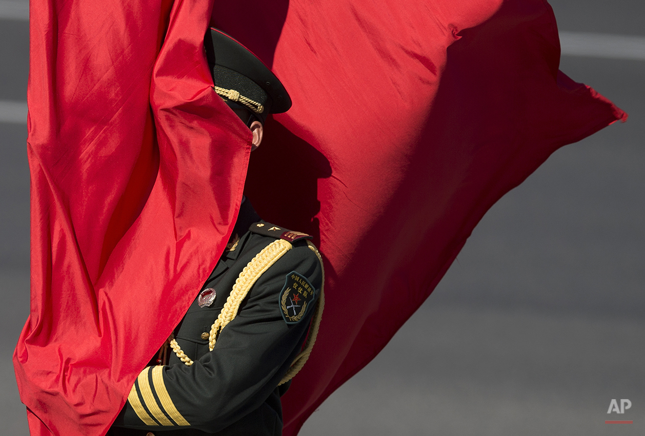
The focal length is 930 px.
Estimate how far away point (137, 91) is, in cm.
218.6
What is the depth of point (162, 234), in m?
2.21
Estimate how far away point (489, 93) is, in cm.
264.2
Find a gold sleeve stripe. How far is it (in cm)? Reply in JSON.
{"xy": [166, 396], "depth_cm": 206.0}
